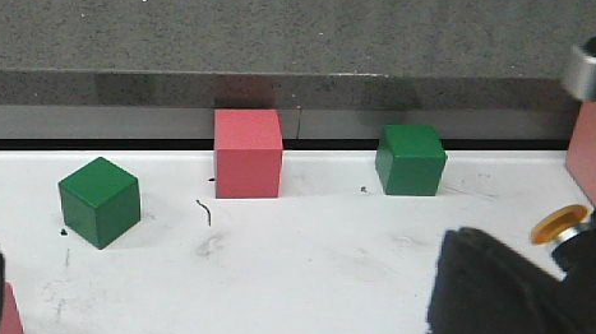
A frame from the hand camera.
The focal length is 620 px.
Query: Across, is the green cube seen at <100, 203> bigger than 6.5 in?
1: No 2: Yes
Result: 1
